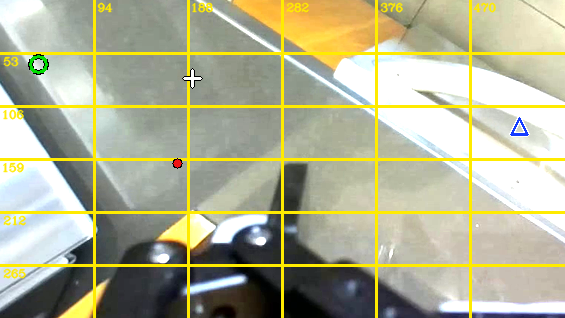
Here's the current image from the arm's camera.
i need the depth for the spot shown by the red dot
~365 mm
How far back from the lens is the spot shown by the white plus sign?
~343 mm
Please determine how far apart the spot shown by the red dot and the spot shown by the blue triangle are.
~241 mm
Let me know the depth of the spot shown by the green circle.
~379 mm
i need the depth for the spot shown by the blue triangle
~380 mm
